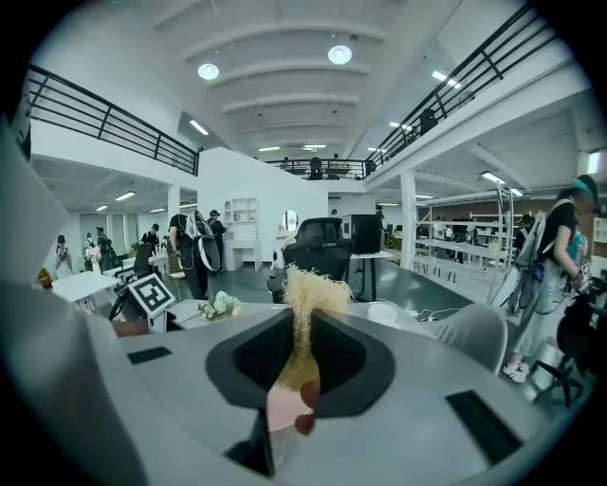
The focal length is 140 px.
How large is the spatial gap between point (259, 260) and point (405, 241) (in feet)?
12.041

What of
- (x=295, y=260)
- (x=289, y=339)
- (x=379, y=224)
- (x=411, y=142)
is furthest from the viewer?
(x=411, y=142)

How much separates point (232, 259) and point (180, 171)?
2.827m

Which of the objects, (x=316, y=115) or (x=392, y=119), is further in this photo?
(x=316, y=115)

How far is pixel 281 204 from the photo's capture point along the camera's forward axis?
365.8cm

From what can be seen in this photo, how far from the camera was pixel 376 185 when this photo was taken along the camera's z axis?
4259 millimetres

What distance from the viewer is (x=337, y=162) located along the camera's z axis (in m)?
5.169

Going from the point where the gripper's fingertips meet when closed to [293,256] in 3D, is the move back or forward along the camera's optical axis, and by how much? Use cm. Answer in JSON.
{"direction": "forward", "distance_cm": 73.2}

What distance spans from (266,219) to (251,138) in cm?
482.2

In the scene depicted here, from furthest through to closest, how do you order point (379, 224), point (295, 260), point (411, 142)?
point (411, 142) → point (379, 224) → point (295, 260)

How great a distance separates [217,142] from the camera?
468.5cm

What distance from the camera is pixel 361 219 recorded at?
1.573m

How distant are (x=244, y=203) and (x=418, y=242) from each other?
14.230 ft

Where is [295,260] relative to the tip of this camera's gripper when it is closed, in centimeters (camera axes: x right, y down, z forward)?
(-4.2, 7.7, 74.4)

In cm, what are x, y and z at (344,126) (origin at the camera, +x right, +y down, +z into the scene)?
(180.7, -492.9, 521.1)

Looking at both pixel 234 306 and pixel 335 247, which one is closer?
pixel 234 306

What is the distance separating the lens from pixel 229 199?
11.474 feet

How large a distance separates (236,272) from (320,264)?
3.022 metres

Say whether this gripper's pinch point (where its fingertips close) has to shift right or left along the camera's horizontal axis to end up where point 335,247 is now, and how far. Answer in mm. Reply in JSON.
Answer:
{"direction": "right", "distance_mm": 212}

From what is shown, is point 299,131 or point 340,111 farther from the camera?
point 299,131

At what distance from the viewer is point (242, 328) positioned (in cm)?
6.8

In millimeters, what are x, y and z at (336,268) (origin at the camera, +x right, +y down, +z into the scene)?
(231, 208, 989)

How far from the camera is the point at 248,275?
10.061ft

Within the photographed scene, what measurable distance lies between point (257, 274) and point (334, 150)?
6369mm

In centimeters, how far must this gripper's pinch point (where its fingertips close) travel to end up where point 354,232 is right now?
161.0

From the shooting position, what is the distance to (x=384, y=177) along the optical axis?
12.075ft

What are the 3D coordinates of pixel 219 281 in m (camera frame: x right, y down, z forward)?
(-1.793, 0.909, 2.731)
